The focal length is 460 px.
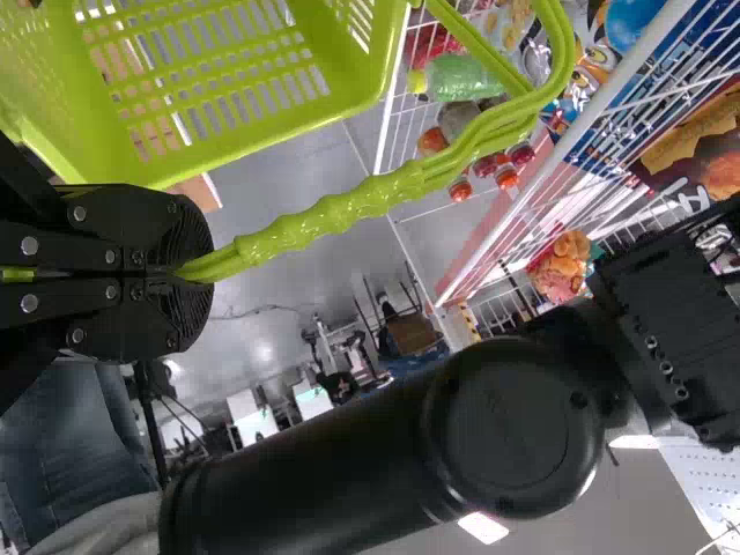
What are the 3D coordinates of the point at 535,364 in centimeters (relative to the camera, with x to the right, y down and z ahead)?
(7.0, 3.8, 19.0)

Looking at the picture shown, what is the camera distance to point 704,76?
426mm

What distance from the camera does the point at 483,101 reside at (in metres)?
0.737

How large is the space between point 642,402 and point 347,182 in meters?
2.312

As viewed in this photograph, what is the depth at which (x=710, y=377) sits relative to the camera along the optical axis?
0.642 feet

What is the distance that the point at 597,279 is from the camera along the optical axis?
21.8cm

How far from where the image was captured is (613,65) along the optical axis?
1.598 ft

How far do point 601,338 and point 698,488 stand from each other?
713mm

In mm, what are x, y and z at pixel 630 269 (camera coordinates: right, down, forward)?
(122, -1, 210)

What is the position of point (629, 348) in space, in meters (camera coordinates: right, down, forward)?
(0.118, 0.034, 0.204)

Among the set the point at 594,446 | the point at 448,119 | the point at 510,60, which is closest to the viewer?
the point at 594,446

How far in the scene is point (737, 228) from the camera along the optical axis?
0.699ft

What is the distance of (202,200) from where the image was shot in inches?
65.33

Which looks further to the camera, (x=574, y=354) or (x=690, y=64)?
(x=690, y=64)

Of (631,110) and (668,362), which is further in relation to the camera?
(631,110)

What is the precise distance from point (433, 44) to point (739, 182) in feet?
1.436

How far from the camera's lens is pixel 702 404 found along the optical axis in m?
0.197

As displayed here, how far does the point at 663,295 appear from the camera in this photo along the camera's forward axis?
0.203 meters

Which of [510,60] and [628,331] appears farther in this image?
[510,60]

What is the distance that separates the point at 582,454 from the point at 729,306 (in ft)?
0.307

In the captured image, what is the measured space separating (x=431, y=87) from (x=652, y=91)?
260 mm

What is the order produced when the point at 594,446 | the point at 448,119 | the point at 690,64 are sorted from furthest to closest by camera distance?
the point at 448,119, the point at 690,64, the point at 594,446

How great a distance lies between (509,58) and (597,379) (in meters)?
0.500
